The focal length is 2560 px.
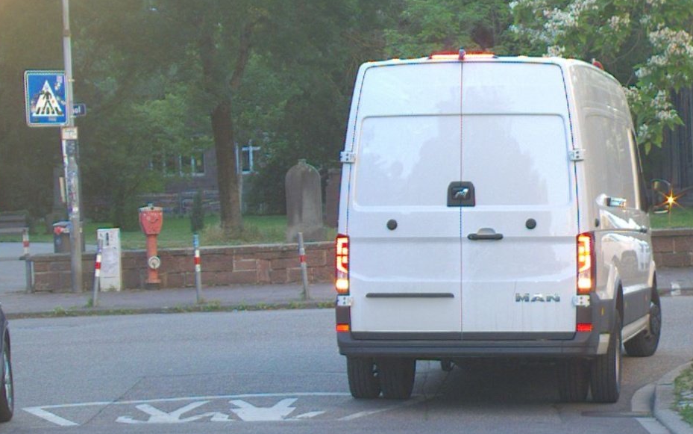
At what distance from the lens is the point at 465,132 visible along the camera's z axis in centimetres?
1822

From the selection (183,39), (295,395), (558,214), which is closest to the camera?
(558,214)

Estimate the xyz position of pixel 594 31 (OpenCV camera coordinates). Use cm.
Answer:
(350, -261, 3592)

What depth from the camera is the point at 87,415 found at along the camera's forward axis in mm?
19242

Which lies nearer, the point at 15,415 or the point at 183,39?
the point at 15,415

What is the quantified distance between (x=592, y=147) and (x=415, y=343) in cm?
187

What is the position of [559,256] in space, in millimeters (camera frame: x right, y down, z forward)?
(1504, 280, 18064)

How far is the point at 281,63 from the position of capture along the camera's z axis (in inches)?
2557

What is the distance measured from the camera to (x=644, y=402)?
19806 mm

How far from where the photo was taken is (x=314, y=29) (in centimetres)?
5412

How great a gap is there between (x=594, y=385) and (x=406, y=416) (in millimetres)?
1450

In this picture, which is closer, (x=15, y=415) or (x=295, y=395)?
(x=15, y=415)

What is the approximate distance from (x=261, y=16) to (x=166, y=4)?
11.4ft

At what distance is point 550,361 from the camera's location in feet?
58.9

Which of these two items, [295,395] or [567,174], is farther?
[295,395]

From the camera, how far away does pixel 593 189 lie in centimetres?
1806

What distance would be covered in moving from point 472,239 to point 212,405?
2.77 metres

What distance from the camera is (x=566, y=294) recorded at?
18.1 metres

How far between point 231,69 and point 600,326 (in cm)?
4176

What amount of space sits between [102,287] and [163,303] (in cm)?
244

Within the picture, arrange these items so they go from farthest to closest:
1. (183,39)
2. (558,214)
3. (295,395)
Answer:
(183,39) → (295,395) → (558,214)

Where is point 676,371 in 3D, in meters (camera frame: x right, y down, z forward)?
(2.91, 1.35, 22.44)

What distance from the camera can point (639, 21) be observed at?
3586cm
